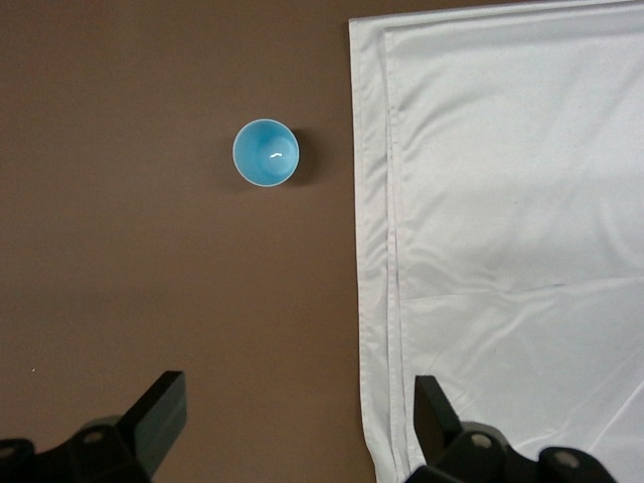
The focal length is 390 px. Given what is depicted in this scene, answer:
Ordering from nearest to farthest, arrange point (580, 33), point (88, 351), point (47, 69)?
point (580, 33), point (47, 69), point (88, 351)

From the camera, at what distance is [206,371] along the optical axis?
0.590 meters

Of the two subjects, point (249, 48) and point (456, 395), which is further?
point (456, 395)

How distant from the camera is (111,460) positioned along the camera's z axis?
94 mm

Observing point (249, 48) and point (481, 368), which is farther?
point (481, 368)

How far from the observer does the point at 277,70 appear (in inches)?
20.07

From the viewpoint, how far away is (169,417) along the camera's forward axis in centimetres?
13.7

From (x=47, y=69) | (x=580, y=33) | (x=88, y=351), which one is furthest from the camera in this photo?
(x=88, y=351)

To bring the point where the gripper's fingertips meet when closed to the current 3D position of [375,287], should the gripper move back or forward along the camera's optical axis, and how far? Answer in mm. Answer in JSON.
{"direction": "forward", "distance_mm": 388}

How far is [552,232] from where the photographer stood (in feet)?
1.724

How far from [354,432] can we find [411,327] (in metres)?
0.189

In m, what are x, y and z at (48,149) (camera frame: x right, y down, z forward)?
(-0.388, -0.135, 0.542)

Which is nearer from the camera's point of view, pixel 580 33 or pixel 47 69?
pixel 580 33

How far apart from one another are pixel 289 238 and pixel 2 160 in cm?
42.2

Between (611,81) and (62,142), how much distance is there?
73.2 centimetres

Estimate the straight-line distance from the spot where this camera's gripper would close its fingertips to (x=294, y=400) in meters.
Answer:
0.462

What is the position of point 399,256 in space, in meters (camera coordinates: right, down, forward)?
(0.104, 0.014, 0.543)

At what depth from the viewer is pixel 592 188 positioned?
1.682 ft

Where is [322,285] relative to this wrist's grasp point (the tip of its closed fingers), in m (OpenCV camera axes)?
(0.007, -0.006, 0.393)

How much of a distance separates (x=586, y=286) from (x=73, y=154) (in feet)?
2.420

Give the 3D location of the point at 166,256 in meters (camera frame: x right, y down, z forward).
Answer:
(-0.229, 0.015, 0.561)

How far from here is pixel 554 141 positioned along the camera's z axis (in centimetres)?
50.4

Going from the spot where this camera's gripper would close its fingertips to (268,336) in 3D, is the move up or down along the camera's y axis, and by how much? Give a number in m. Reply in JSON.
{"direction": "down", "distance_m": 0.071}

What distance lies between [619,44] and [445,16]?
0.712 ft

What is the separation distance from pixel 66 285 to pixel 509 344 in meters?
0.656

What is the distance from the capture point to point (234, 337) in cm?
57.8

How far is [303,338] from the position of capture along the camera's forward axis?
0.573 m
